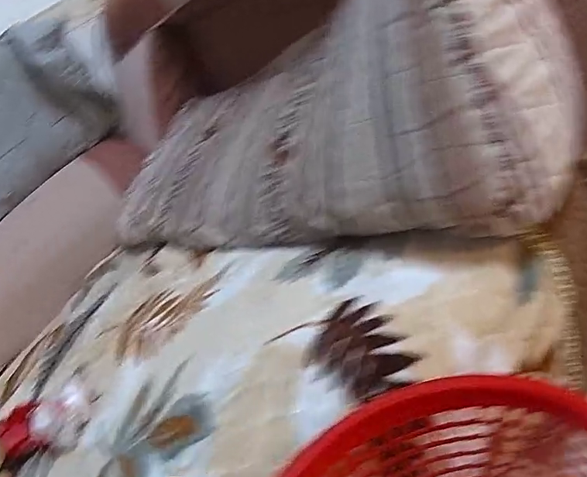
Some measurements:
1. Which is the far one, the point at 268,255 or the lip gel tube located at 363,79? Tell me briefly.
I can't find the lip gel tube in this picture.
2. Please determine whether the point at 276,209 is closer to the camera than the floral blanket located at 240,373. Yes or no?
no
